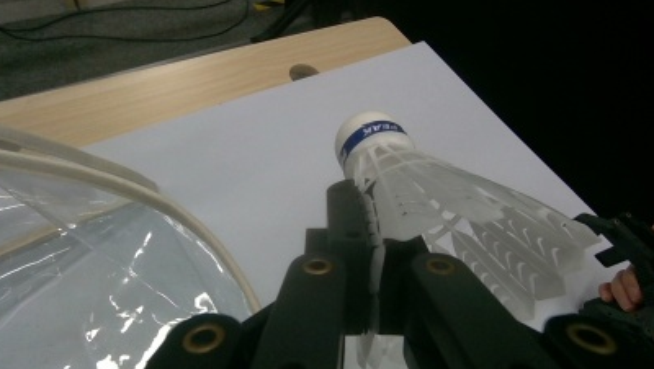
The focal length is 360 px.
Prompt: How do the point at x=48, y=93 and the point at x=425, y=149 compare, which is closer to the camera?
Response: the point at x=48, y=93

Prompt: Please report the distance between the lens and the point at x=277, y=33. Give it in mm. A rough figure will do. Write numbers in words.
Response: one thousand five hundred two millimetres

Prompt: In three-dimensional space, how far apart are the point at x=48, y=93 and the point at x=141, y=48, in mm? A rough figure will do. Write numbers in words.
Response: one thousand fifty-nine millimetres

